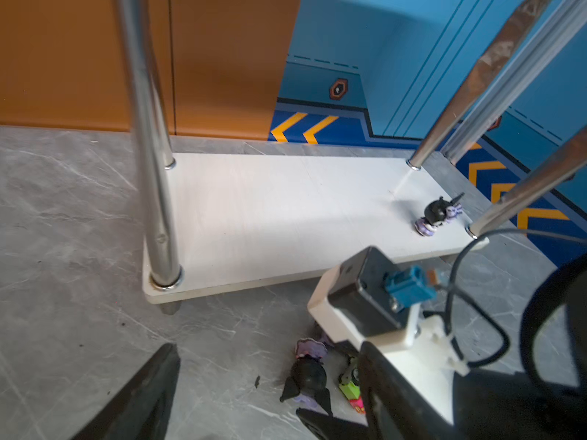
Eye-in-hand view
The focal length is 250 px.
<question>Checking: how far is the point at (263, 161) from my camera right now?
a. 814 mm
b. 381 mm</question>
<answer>b.</answer>
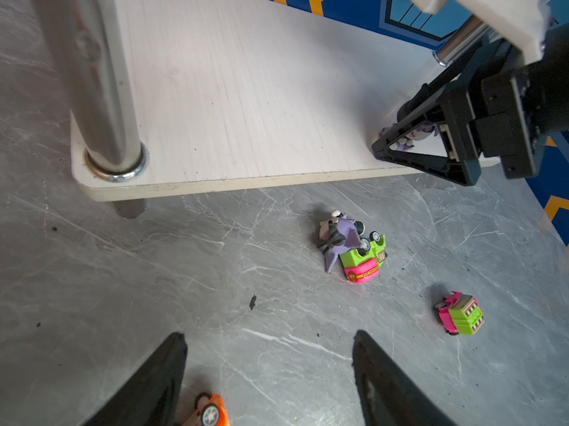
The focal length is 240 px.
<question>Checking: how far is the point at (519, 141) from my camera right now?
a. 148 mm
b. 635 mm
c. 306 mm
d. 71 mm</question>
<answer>a.</answer>
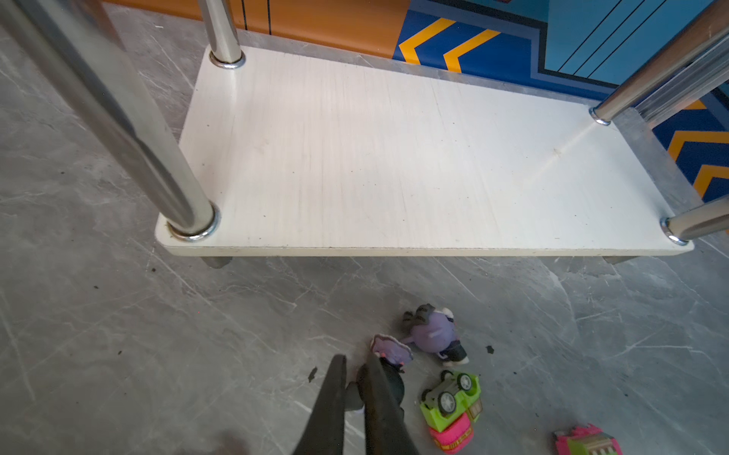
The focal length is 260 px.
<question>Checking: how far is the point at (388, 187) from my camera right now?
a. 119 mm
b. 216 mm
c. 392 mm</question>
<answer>b.</answer>
